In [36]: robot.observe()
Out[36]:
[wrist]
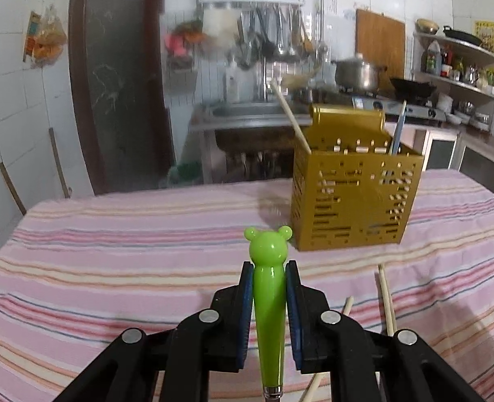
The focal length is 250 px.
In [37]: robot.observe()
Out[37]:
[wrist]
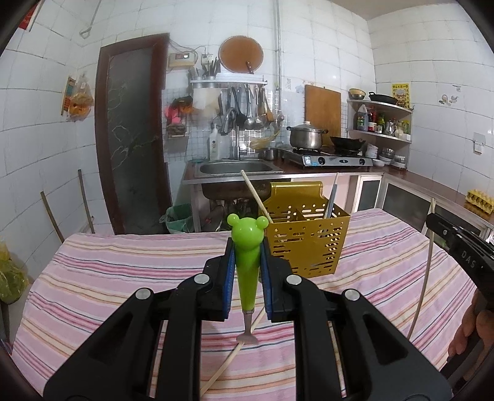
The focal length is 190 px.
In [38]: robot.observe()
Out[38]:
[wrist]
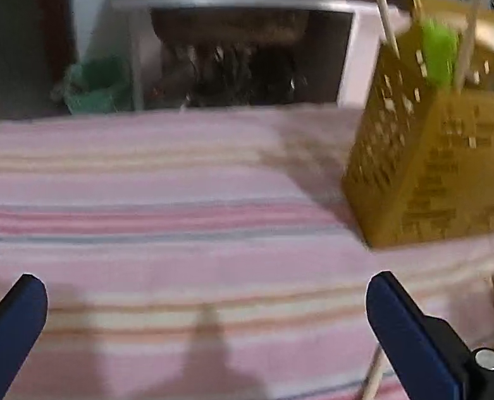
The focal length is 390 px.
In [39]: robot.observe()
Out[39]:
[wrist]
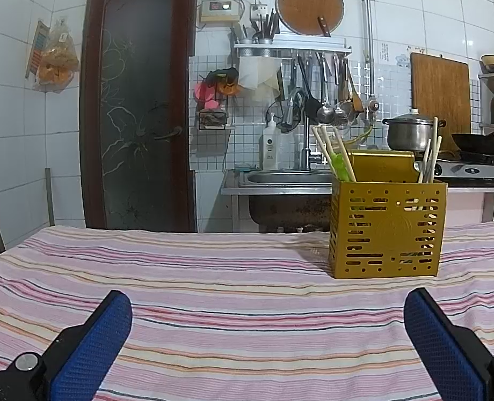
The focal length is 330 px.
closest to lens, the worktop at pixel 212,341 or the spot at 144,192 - The worktop at pixel 212,341.
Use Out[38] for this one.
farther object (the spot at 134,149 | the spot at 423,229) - The spot at 134,149.
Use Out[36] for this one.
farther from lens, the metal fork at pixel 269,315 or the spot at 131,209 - The spot at 131,209.
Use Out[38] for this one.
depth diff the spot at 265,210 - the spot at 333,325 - 2.6 inches.
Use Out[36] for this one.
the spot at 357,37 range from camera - 50.2 inches.
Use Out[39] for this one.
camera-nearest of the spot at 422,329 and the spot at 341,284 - The spot at 422,329.
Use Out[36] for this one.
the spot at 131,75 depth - 49.9 inches.
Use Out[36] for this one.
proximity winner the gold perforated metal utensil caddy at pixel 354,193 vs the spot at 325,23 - The gold perforated metal utensil caddy at pixel 354,193.
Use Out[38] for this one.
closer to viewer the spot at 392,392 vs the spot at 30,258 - The spot at 392,392.
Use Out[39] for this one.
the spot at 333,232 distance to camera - 16.9 inches.
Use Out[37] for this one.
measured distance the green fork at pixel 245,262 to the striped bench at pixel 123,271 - 13.4 inches.
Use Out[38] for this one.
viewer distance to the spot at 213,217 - 10.8 inches.
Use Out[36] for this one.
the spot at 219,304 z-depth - 3.3 inches.
